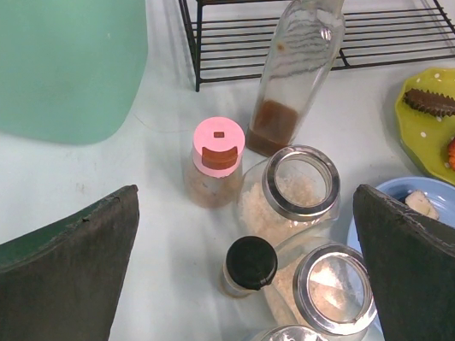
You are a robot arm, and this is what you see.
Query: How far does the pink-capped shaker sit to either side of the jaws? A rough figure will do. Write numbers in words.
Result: Three centimetres to the left
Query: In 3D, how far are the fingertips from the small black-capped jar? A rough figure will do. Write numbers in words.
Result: Fifteen centimetres
